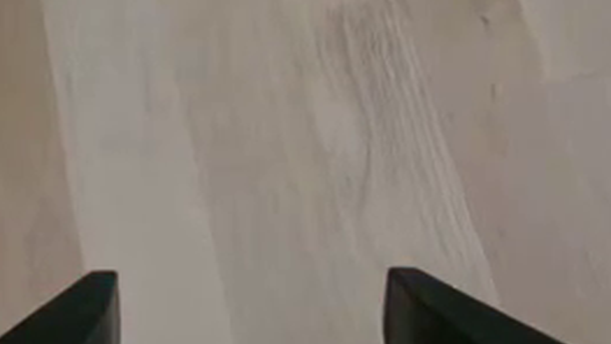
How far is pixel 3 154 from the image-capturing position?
264mm

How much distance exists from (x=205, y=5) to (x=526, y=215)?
0.14 metres

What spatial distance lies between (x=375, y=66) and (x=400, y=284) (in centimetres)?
20.5

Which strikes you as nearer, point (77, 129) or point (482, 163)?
point (77, 129)

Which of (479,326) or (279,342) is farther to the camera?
(279,342)

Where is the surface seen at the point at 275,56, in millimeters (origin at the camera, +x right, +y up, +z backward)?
(-13, 45, -295)

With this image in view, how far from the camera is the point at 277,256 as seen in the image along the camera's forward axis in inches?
10.59

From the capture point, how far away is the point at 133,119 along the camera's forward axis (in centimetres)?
27.7

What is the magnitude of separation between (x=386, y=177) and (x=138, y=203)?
92mm

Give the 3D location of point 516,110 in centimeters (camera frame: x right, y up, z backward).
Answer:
(7.8, 2.3, -30.3)

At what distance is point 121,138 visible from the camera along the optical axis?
27.4cm

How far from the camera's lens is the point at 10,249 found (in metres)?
0.25

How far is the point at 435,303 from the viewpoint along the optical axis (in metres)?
0.10

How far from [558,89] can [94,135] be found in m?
0.18

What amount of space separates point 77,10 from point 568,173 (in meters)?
0.20

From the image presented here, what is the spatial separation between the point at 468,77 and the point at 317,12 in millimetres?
64

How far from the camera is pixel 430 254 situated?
27.9cm

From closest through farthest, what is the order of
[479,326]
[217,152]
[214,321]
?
[479,326] < [214,321] < [217,152]

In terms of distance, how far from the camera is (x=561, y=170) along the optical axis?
11.73 inches

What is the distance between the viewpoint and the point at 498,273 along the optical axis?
0.921ft

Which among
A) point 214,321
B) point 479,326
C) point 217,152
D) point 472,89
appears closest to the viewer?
point 479,326

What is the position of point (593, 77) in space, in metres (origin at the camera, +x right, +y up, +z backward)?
(0.109, 0.036, -0.313)

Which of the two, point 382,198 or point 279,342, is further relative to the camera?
point 382,198
